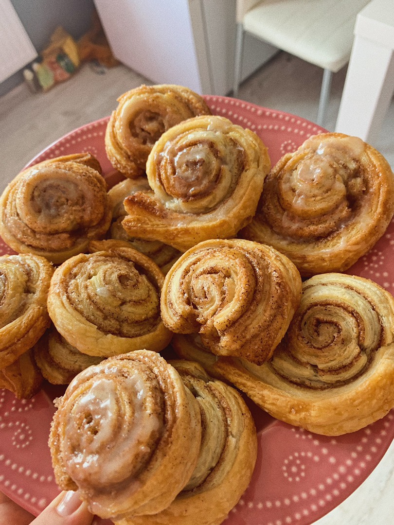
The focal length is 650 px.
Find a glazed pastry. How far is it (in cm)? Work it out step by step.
Location: (126, 435)
Edges: (104, 517), (148, 352)
Size in the image = √((148 - 104)² + (517 - 352)²) = 171 px
Actual size ≈ 7.0 cm
Distance = focal length × actual size / size in the image = 650 × 7.0 / 171 = 26.6 cm
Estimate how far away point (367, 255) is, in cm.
33.6
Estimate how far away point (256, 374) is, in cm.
31.3
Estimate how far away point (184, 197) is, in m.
0.339
